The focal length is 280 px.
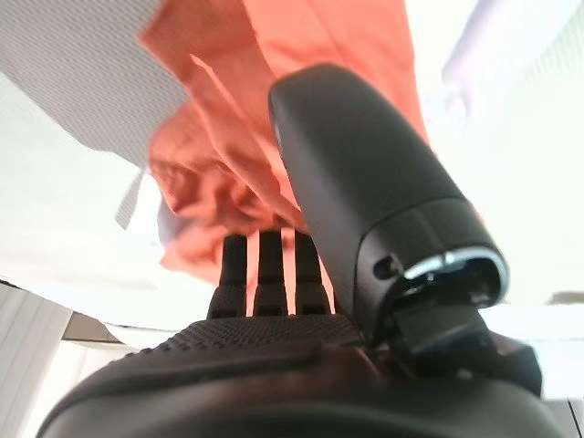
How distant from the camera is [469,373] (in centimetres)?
4.8

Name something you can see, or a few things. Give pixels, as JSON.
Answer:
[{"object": "orange cloth", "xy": [237, 164]}]
